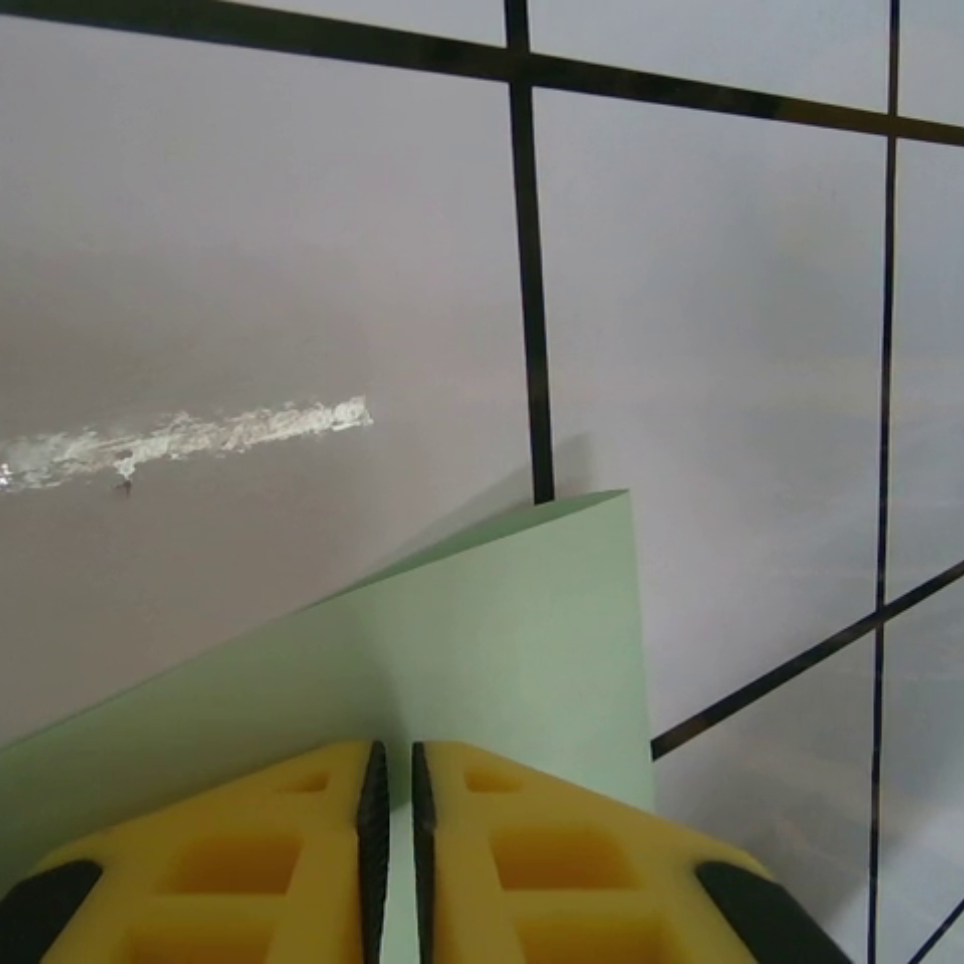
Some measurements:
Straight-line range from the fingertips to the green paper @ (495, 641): 2.1 centimeters.
